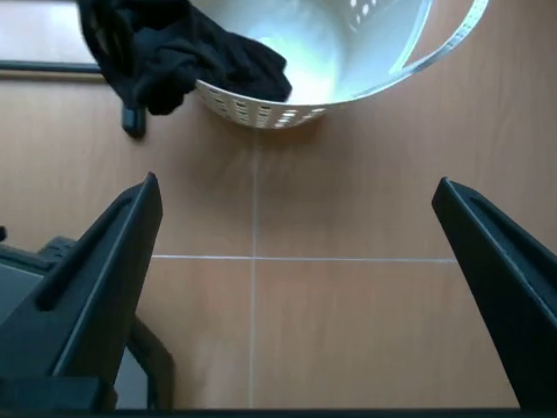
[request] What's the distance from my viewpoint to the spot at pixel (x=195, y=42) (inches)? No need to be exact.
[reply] 18 inches
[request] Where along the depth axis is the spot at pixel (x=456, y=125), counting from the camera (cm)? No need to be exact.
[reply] 77 centimeters
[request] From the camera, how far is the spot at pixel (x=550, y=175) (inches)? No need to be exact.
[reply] 31 inches
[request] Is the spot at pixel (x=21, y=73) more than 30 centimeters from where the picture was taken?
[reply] yep
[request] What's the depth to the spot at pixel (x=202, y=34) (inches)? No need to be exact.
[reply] 21 inches
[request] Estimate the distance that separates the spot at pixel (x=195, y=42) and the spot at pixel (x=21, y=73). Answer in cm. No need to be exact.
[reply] 47 centimeters
